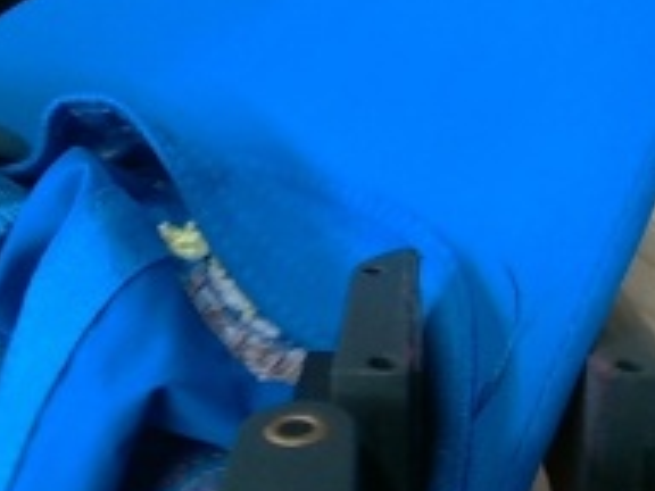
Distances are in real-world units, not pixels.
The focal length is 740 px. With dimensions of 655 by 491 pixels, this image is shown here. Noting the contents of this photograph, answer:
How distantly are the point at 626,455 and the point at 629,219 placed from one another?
32 millimetres

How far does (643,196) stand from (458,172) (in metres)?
0.070

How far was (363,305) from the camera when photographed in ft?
0.298

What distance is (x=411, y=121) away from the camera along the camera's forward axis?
0.181 meters

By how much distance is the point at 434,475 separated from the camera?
8.5 cm

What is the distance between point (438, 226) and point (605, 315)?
2.86 inches

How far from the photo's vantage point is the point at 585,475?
0.248ft

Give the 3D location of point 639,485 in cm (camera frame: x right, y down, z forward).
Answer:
(3.3, 2.5, 7.3)

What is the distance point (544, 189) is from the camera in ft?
0.437

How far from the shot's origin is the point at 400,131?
7.12 inches

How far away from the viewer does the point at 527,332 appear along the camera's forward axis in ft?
0.309

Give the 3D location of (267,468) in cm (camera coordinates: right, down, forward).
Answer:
(-0.5, 2.0, 6.8)

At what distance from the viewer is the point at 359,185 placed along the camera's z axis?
0.178 meters

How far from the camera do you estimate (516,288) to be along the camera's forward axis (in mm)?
115

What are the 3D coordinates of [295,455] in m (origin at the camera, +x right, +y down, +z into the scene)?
(-0.003, 0.020, 0.069)

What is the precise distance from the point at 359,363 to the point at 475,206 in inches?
3.15
